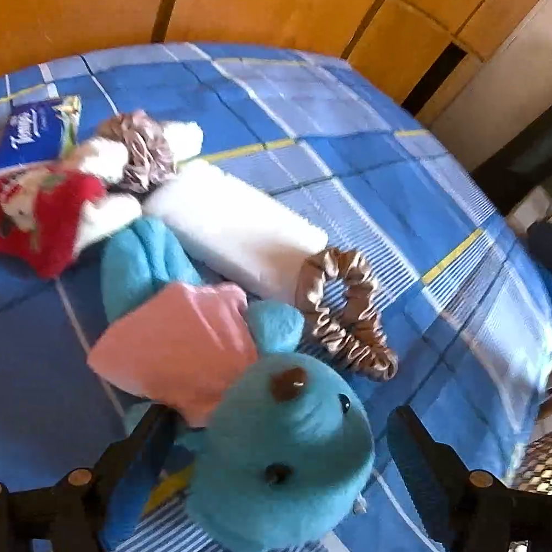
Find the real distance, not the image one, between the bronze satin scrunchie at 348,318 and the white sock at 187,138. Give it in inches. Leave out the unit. 6
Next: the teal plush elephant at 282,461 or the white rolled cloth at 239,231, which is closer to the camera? teal plush elephant
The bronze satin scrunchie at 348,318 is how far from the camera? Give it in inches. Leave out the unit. 7
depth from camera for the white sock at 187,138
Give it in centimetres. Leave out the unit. 19
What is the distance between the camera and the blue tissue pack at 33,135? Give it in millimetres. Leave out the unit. 139
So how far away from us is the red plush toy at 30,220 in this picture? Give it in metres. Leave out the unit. 0.12
